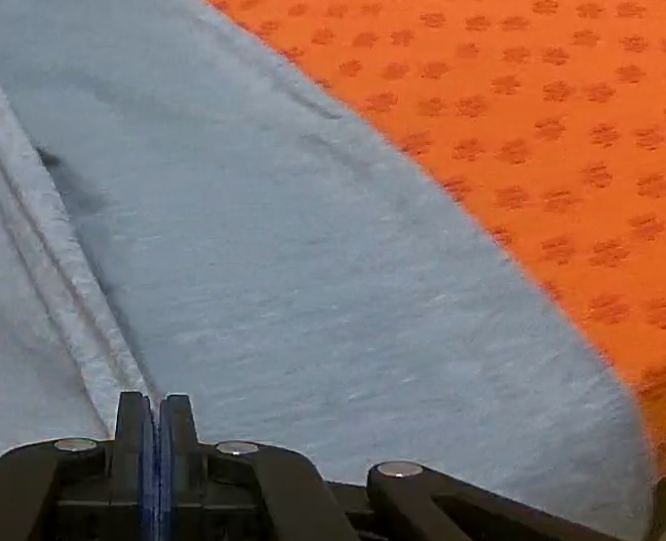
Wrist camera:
distance from the orange cloth at (575,38) to the spot at (384,181)?
1) 80 millimetres 2) 113 millimetres
2
Please report the distance between the lens and the orange cloth at (575,38).
1) 301 millimetres 2) 489 millimetres
1
So how far away from us is the spot at (384,193) in this picture?
1) 274 millimetres 2) 569 millimetres 3) 1184 millimetres 4) 132 millimetres
1
Need depth of the spot at (409,7) from the camera.
1) 532 millimetres 2) 217 millimetres 3) 138 millimetres 4) 340 millimetres
4
Give the 3D distance separating the spot at (479,173) and the spot at (409,7).
1) 242 millimetres 2) 110 millimetres
2
In this picture, how far from the camera is the spot at (156,214)?
1) 294 millimetres 2) 138 millimetres 3) 65 millimetres
1
How far is the spot at (479,173) from me, looking through this camera?
1) 175 millimetres 2) 430 millimetres 3) 275 millimetres
3
